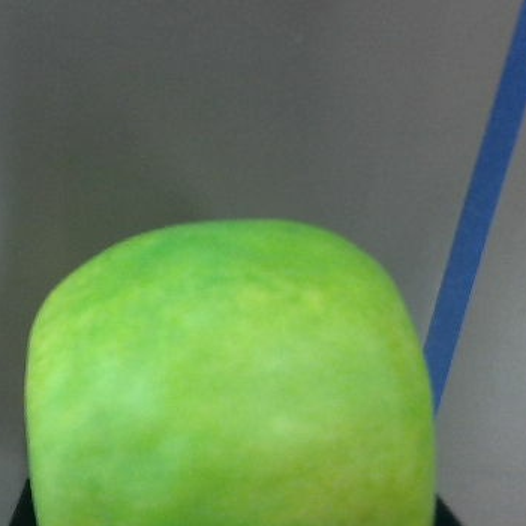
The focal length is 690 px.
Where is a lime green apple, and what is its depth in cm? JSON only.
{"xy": [230, 415], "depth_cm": 10.7}
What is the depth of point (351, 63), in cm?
16.6
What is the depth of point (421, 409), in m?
0.121
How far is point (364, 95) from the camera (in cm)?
16.9
